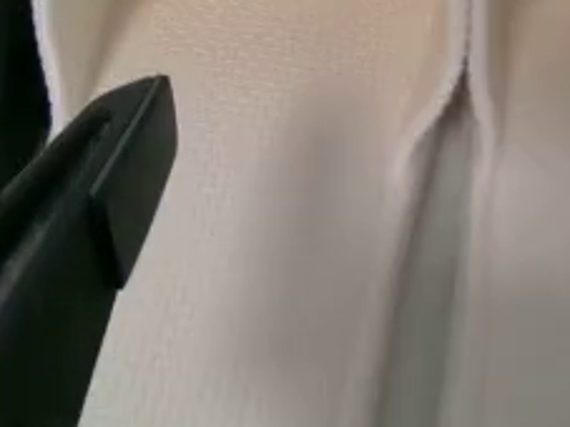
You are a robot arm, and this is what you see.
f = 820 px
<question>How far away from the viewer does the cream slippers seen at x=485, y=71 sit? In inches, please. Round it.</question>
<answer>8</answer>
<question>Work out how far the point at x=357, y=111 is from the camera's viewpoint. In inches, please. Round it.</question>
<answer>8</answer>
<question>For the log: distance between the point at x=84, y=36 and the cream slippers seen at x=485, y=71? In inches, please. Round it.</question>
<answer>4</answer>
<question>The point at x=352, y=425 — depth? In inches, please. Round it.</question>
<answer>6</answer>
